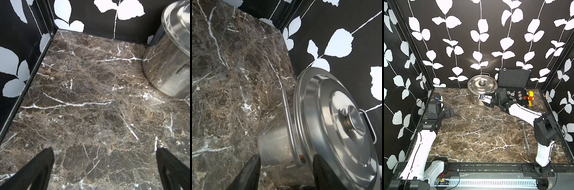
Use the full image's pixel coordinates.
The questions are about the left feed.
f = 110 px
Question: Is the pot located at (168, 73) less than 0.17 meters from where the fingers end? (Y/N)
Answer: N

